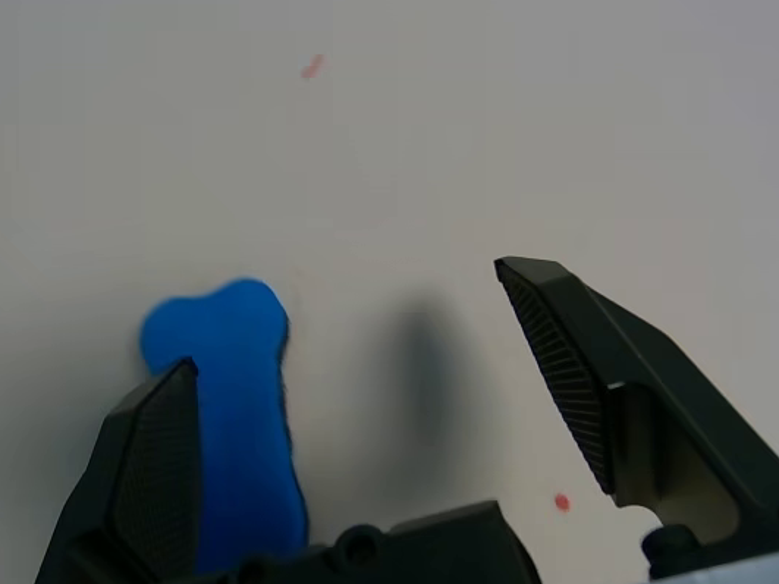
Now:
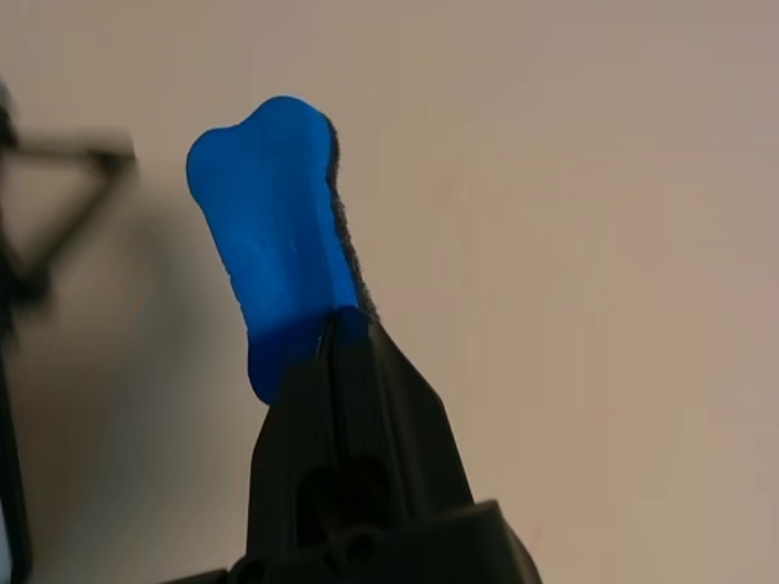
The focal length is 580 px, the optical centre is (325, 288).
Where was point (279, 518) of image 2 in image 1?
on the gripper
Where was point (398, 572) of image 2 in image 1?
on the gripper
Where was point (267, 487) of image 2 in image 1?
on the gripper
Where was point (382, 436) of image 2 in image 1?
on the gripper
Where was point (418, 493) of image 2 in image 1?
on the gripper
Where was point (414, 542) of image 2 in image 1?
on the gripper
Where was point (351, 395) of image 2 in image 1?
on the gripper
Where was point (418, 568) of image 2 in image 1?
on the gripper
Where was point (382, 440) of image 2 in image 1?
on the gripper
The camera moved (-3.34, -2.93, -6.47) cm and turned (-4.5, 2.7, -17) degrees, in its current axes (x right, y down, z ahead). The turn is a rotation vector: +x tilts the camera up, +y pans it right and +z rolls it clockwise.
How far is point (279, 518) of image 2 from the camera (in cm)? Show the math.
Match in image 1: it moves with the camera, so can't triangulate
Depth by eye: about 8.1 cm
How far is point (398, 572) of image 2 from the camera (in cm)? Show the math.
Match in image 1: it moves with the camera, so can't triangulate
Depth by eye: about 6.1 cm
